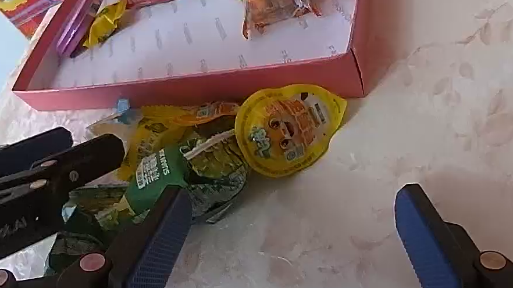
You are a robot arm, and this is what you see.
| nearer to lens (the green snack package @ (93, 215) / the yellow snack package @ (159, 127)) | green snack package |
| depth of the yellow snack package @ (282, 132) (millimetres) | 143 |
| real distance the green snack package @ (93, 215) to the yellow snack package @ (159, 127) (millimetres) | 57 |
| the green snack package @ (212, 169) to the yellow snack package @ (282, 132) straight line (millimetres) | 33 |
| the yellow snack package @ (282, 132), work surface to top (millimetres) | 26 |
